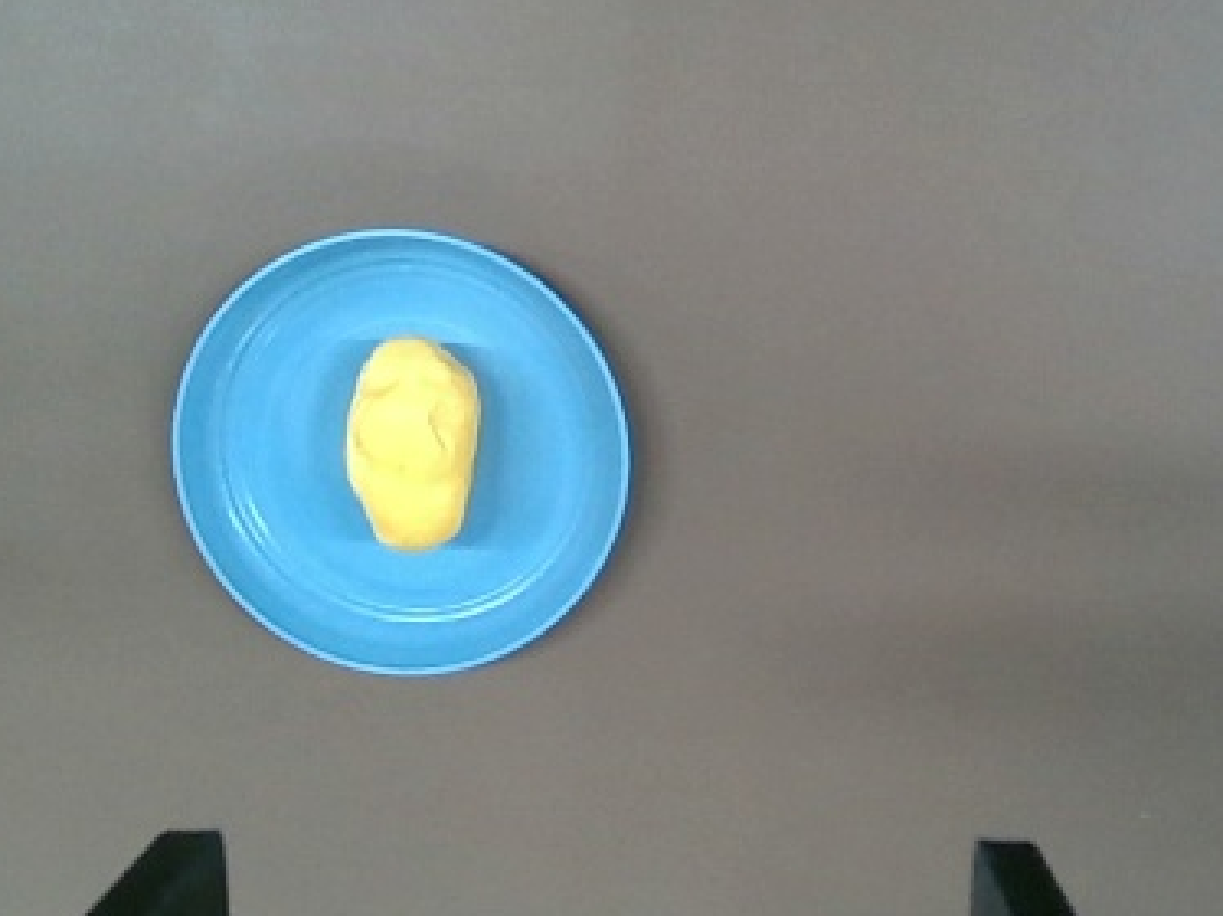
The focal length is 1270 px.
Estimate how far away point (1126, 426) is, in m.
0.564
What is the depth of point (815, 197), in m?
0.551
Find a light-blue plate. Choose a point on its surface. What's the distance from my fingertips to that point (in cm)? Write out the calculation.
Where the fingertips would meet: pixel (611, 865), depth ≈ 16.4 cm
Light-blue plate: pixel (289, 547), depth ≈ 56.7 cm
Forward = object depth − fingertip depth = 56.7 − 16.4 = 40.3 cm
Right of the fingertips ≈ -17.1 cm
Down from the fingertips ≈ 0.5 cm
Straight-line distance = √(forward² + right² + down²) = √(40.3² + (-17.1)² + 0.5²) = 43.8 cm
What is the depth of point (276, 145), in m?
0.549
